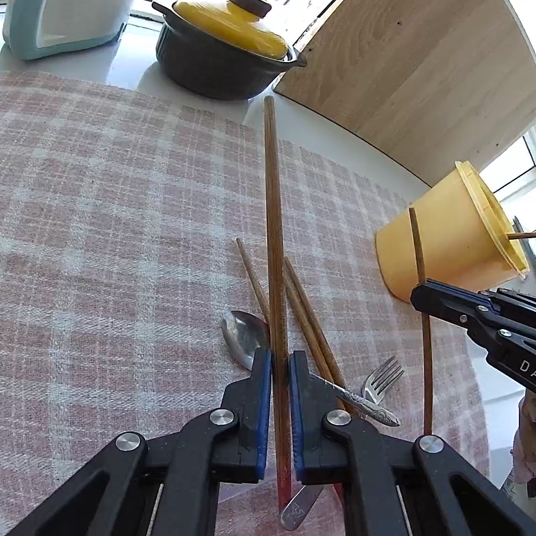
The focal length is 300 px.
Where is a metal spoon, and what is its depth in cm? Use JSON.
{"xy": [245, 334], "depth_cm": 20.0}
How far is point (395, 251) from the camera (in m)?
0.305
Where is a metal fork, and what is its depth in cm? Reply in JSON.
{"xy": [389, 371], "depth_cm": 27.7}
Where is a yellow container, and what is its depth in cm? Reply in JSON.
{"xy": [462, 223], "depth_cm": 23.2}
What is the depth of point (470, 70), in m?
0.351
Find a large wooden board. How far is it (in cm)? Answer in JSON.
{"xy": [422, 64], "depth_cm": 35.1}
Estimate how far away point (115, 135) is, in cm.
19.8
